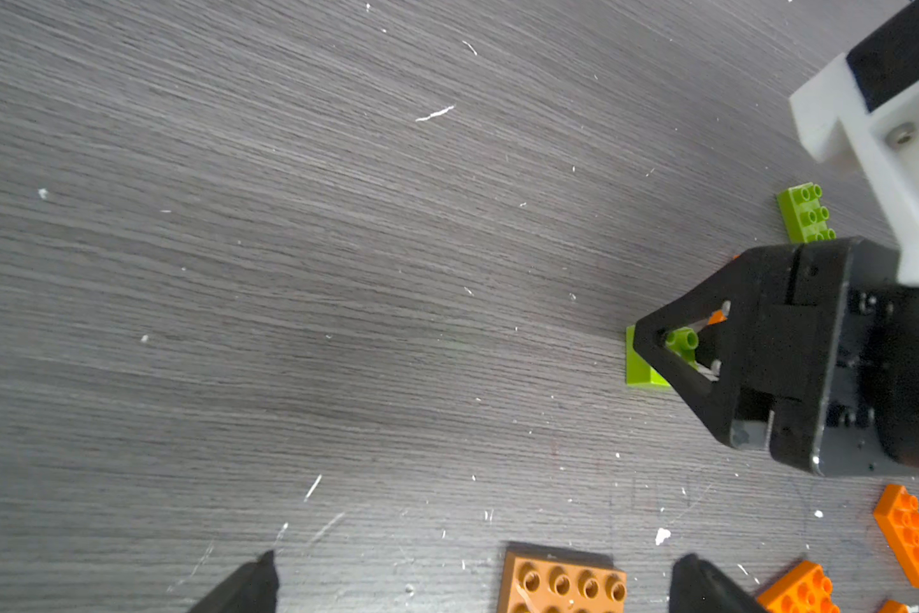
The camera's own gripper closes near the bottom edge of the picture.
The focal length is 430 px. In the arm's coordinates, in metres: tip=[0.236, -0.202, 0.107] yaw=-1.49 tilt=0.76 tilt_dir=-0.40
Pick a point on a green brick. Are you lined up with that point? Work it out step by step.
Green brick: at (806, 218)
Where the gripper would land, going straight down: (376, 515)
Gap right in the image ≈ 0.300 m
Gap up in the image ≈ 0.173 m
Image right, in the arm's axes = (cos(yaw), sin(yaw)) = (cos(-1.49), sin(-1.49)) = (0.081, -0.997)
Image up, in the arm's axes = (-sin(yaw), cos(yaw)) = (0.997, 0.081)
Move = gap right × image right + gap up × image up = 0.300 × (0.081, -0.997) + 0.173 × (0.997, 0.081) = (0.197, -0.285) m
New position = tip + move = (0.236, -0.202) + (0.197, -0.285) = (0.433, -0.487) m
Length of the move = √(0.197² + (-0.285)²) = 0.346 m
Lined up (within 0.02 m)? 0.346 ≥ 0.02, so no
